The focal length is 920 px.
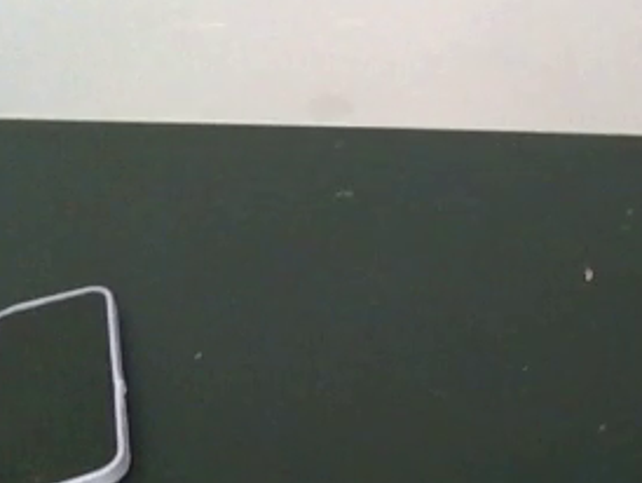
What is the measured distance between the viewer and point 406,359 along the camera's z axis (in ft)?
1.623

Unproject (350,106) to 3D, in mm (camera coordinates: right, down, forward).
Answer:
(23, -96, 677)

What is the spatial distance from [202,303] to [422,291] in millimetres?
134

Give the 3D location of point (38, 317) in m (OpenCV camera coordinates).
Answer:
(-0.172, 0.048, 0.581)

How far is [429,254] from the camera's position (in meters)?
0.558

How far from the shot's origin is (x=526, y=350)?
482 mm

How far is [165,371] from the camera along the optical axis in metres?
0.524

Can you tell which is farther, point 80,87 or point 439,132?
point 80,87

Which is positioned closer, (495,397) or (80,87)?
(495,397)

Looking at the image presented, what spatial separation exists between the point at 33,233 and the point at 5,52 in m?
0.173

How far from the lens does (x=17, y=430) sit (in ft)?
1.673

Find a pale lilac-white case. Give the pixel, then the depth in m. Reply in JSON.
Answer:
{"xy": [55, 402], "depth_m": 0.521}

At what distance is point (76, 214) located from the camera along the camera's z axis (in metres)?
0.664

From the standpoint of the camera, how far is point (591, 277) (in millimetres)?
516

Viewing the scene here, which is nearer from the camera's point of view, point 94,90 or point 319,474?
point 319,474

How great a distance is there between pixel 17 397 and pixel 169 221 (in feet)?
0.530

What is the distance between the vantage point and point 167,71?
0.710 meters

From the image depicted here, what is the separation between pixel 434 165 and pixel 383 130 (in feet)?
0.199
